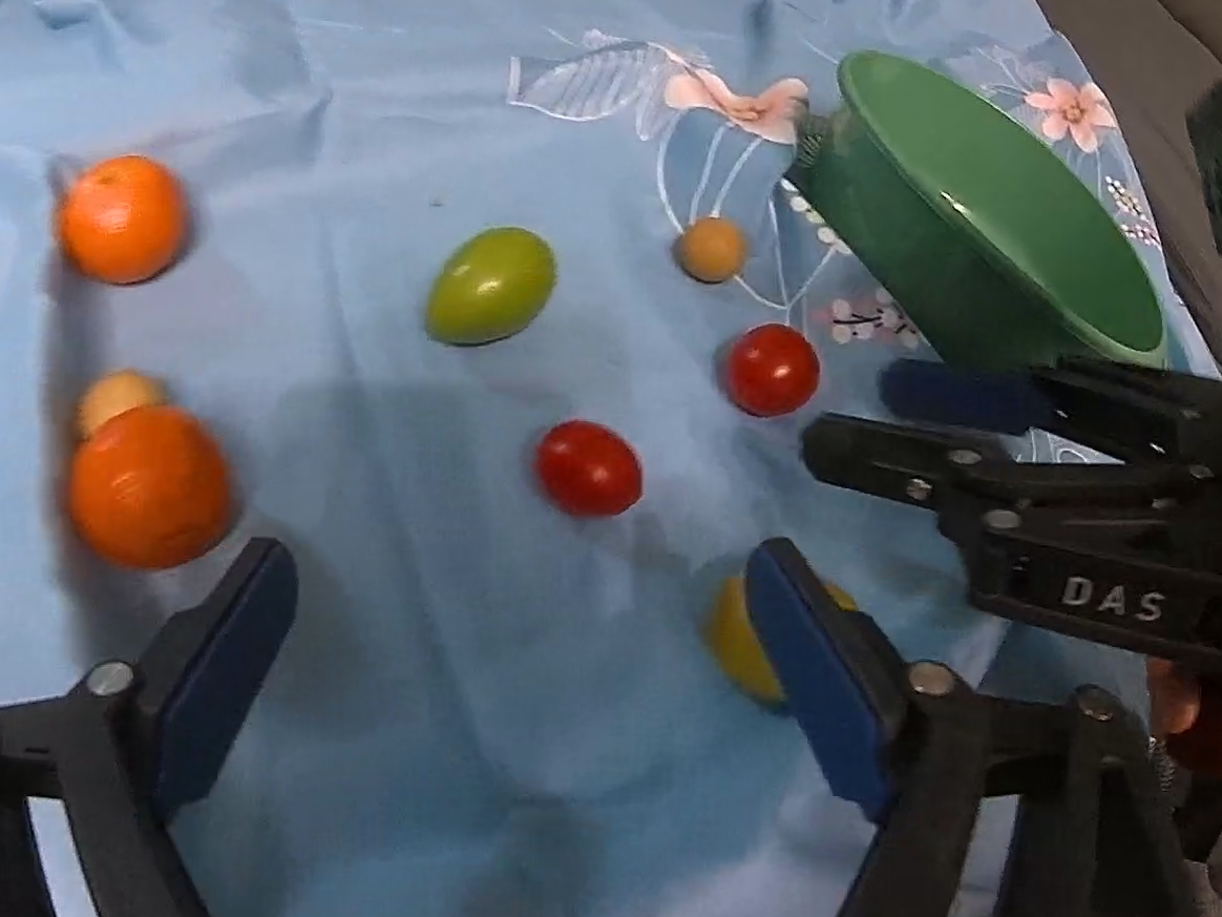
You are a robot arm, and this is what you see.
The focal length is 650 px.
1. Give me the depth of the green bowl at column 956, row 263.
About 18.7 cm.
2. Guess how far the small pale fruit at column 122, row 391 is from the lens.
Roughly 14.9 cm.
3. Which is nearer to us in this shot, the blue cloth at column 496, row 808 or the green fruit at column 496, row 282?
the blue cloth
4. To grasp the green fruit at column 496, row 282, what opening width is needed?
Around 3.3 cm across.
